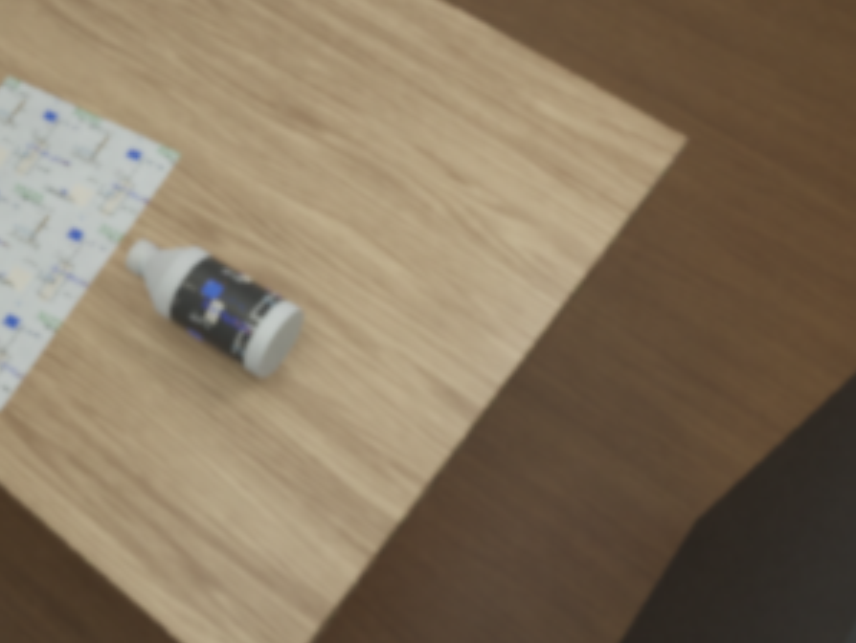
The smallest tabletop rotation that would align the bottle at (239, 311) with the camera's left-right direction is 32 degrees.
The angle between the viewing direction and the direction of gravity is 24 degrees.
